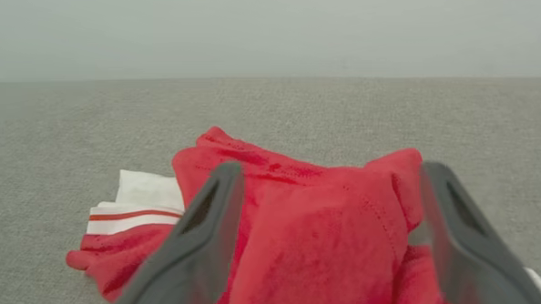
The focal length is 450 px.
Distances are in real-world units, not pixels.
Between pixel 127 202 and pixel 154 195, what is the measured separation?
1.9 cm

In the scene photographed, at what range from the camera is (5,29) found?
77.4 centimetres

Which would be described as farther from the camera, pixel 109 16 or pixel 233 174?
pixel 109 16

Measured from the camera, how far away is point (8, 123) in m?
0.494

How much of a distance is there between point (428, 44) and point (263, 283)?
508 mm

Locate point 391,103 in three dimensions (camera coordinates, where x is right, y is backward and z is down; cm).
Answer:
(11.4, -41.1, -4.7)

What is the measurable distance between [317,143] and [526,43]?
14.81 inches

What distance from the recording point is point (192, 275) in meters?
0.080

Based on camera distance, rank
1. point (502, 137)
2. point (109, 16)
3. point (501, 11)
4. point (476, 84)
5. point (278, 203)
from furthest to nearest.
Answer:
point (109, 16), point (501, 11), point (476, 84), point (502, 137), point (278, 203)

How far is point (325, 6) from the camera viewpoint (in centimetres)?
60.1

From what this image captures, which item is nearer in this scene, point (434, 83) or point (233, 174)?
point (233, 174)

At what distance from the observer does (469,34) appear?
56.4 centimetres

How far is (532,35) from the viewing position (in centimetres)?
54.1

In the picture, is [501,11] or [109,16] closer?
[501,11]

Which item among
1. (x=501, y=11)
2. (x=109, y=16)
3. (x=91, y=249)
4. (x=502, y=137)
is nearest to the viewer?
(x=91, y=249)

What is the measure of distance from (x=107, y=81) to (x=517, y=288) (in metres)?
0.568

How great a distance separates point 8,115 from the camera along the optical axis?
0.512m

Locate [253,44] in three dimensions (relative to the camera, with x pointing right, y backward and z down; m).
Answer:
(-0.024, -0.662, -0.159)

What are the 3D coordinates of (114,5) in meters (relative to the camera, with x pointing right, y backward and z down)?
(-0.231, -0.692, -0.218)

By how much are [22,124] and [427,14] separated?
491 millimetres

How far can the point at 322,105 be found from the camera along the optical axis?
1.391 feet

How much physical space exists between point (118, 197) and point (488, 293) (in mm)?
289

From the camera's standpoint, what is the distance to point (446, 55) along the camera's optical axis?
1.931 ft
